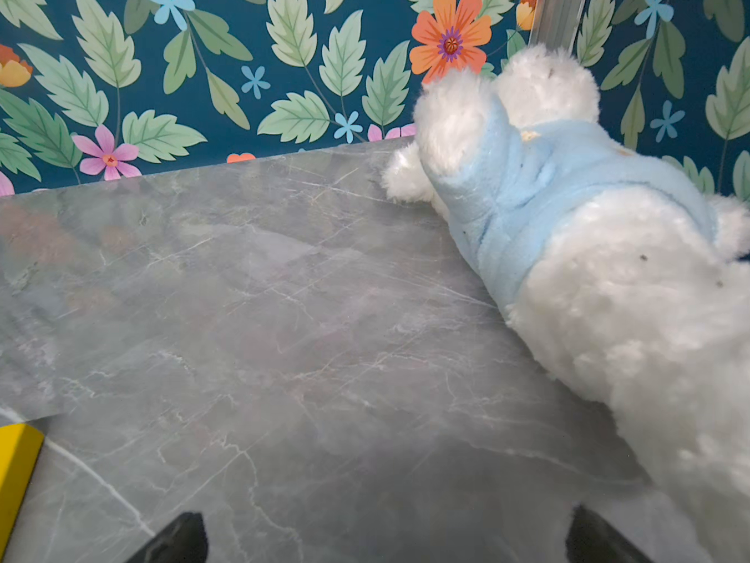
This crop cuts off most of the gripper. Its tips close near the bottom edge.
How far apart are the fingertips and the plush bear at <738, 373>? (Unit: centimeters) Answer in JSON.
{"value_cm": 10.4}
